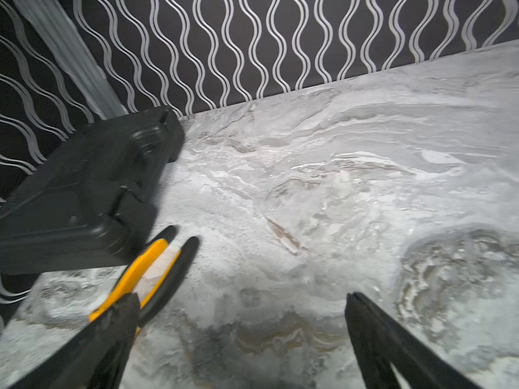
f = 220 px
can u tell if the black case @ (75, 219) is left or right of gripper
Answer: left
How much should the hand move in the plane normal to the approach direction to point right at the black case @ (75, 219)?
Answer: 0.160 m left, 0.033 m down.
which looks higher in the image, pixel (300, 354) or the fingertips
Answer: The fingertips.
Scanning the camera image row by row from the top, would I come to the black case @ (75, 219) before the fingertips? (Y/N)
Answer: Y.
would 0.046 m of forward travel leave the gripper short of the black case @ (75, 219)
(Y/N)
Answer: Y.
